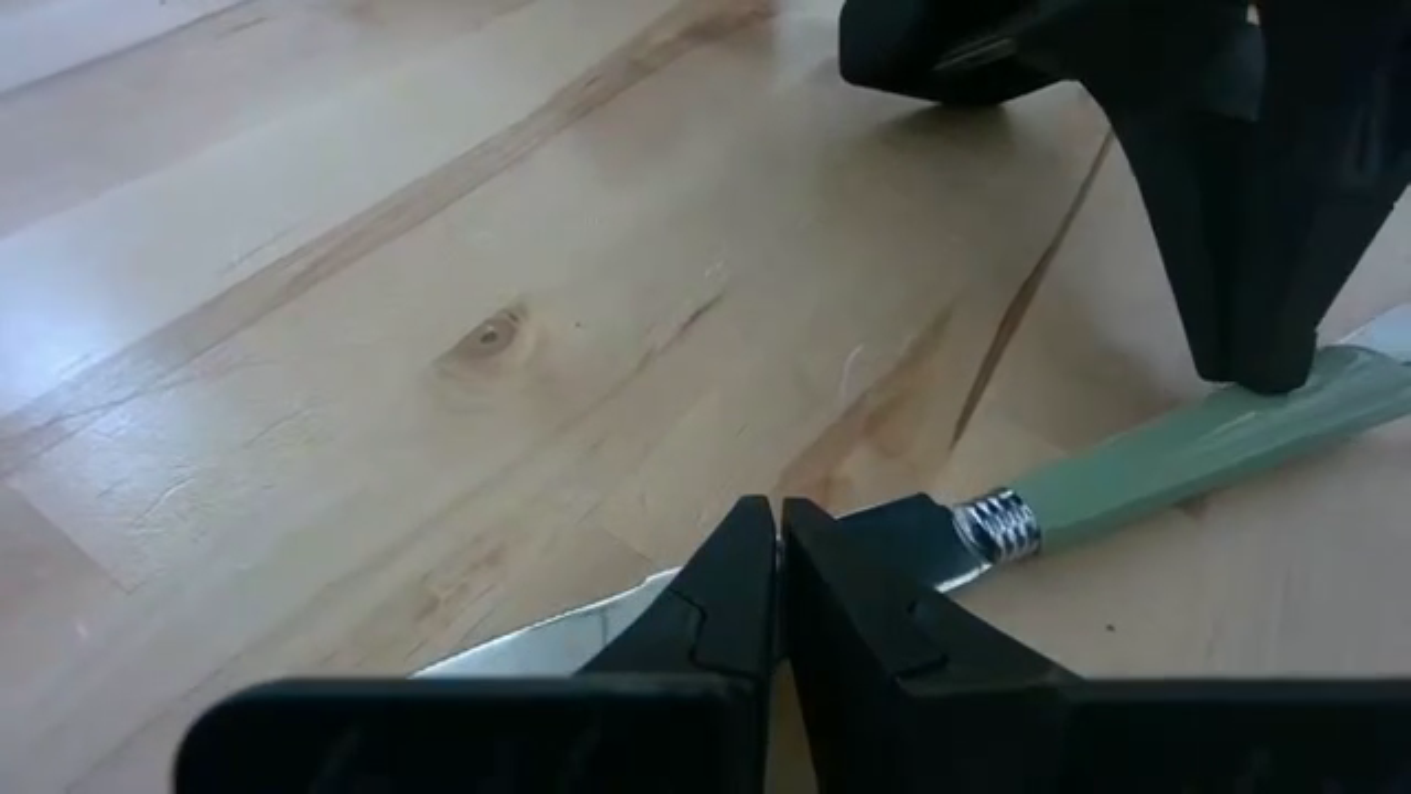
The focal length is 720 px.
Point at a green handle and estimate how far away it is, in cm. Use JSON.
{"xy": [1222, 440], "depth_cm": 12.0}
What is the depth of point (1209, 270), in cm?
13.1
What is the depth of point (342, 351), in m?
0.12
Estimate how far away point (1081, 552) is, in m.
0.11
